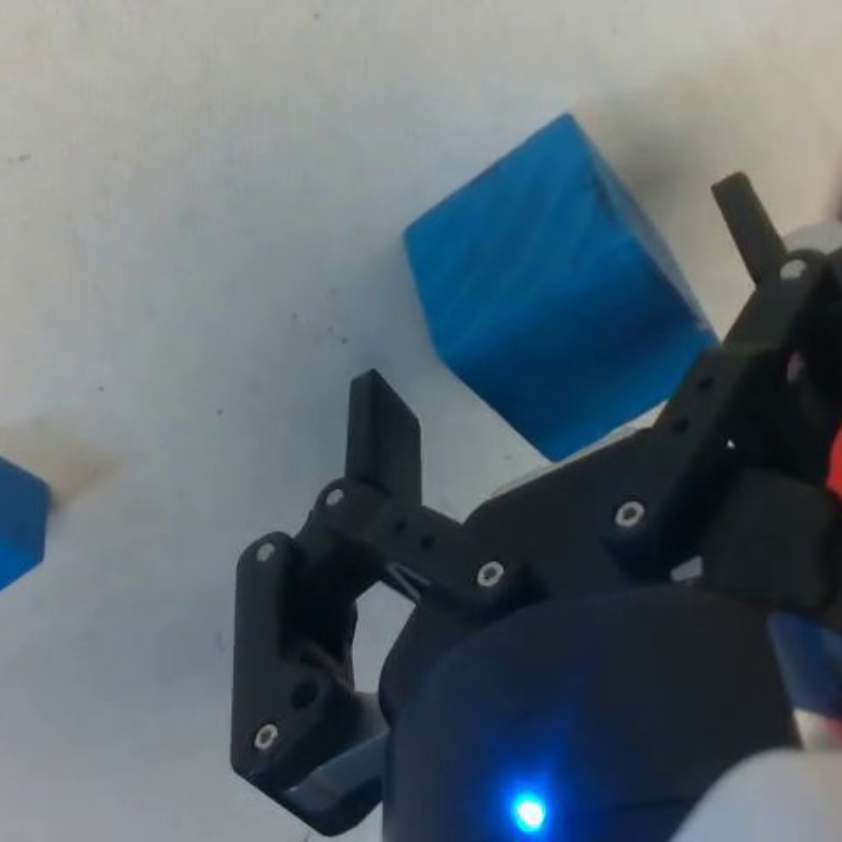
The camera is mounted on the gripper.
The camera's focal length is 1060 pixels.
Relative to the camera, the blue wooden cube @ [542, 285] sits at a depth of 9 inches.
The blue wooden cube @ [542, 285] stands 2 inches high.
